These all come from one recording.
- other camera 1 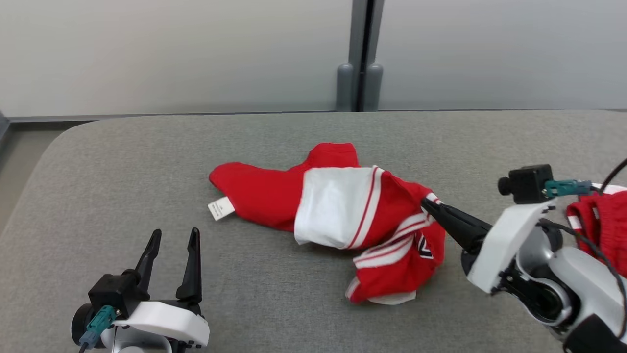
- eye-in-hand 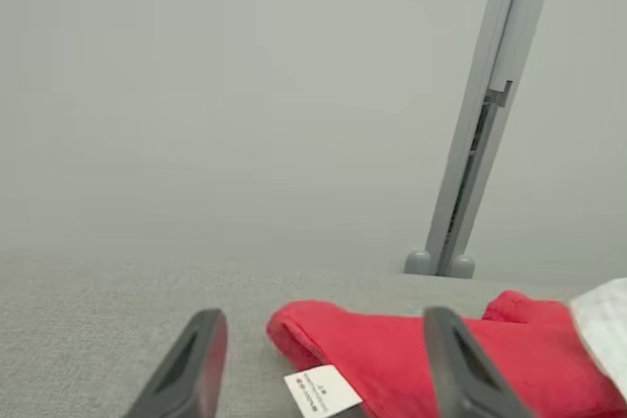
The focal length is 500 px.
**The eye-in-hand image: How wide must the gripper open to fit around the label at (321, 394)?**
It's about 2.8 cm across.

